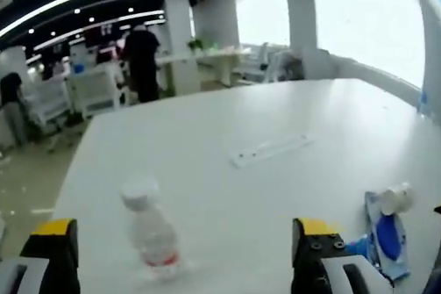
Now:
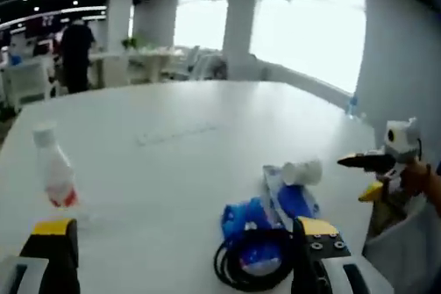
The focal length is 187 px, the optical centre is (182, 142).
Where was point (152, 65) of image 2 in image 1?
[222, 65]
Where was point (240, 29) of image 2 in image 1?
[304, 22]
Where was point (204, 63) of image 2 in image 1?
[277, 61]
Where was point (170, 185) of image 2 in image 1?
[274, 220]
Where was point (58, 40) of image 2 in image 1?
[121, 47]
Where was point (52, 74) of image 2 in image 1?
[120, 80]
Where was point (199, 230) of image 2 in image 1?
hidden
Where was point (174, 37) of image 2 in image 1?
[239, 35]
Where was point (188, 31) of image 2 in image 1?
[252, 28]
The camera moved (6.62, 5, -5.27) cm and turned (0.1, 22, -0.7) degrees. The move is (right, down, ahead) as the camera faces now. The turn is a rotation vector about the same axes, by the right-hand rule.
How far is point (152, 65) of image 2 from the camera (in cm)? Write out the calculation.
Same point in image 1: (222, 65)
Lens distortion: too large to triangulate
Estimated depth ≈ 327.3 cm
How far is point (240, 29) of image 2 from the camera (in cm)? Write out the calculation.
Same point in image 1: (304, 22)
Lens distortion: too large to triangulate
Estimated depth ≈ 253.8 cm
